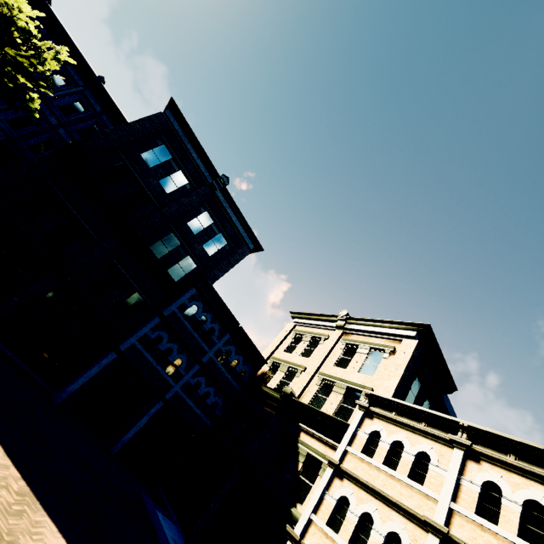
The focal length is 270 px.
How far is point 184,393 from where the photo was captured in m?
16.9

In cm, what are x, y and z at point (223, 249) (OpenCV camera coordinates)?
(-358, -165, 1994)

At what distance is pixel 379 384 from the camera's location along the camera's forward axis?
47.4 feet

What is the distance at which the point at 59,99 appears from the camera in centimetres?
1794

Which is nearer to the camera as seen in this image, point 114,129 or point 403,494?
point 403,494

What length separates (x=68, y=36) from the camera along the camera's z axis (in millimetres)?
17781

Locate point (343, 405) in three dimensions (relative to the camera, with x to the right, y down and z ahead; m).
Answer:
(3.86, 7.20, 14.63)

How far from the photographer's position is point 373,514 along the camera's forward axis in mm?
9445

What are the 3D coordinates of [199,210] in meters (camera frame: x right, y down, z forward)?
(-5.08, -4.30, 19.00)

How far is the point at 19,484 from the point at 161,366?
960 centimetres

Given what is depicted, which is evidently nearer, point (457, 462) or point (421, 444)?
point (457, 462)

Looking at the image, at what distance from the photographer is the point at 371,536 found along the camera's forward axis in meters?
9.01

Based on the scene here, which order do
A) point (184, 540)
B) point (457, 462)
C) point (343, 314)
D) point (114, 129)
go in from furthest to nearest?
point (343, 314), point (114, 129), point (184, 540), point (457, 462)

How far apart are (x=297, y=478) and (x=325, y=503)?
244 centimetres

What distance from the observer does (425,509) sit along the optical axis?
888cm

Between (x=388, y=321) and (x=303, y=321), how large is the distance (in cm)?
740

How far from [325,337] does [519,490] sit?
1219 cm

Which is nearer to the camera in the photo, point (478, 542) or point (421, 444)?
point (478, 542)

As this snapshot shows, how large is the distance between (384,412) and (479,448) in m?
3.49

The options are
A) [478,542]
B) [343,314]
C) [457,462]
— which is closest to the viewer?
[478,542]

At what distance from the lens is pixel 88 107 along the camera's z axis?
18.8m

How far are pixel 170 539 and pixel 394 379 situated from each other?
12.2 meters

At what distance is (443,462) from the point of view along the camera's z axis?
381 inches
